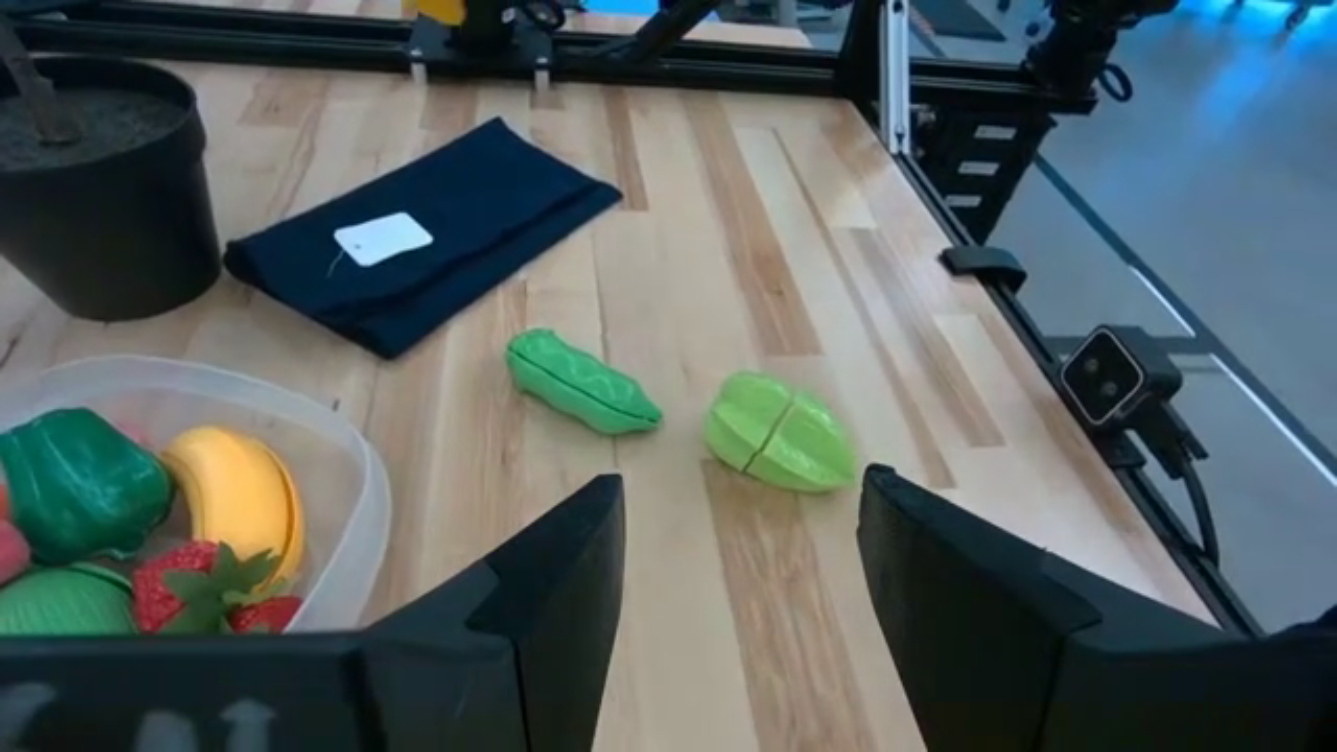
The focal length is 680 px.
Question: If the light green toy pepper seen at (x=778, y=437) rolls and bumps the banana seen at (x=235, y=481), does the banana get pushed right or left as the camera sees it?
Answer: left

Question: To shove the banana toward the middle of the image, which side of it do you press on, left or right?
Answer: left

